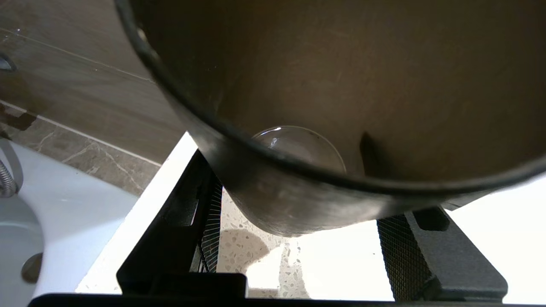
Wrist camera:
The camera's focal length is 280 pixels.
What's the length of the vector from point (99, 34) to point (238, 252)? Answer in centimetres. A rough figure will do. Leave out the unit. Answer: 26
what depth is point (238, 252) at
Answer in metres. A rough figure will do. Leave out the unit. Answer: 0.23
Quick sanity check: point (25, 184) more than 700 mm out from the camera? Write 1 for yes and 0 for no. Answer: 0
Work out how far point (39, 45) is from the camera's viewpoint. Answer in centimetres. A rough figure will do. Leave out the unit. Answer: 36
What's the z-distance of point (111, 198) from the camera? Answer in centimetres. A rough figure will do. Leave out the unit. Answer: 48
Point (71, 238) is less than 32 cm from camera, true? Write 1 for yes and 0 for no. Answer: 0
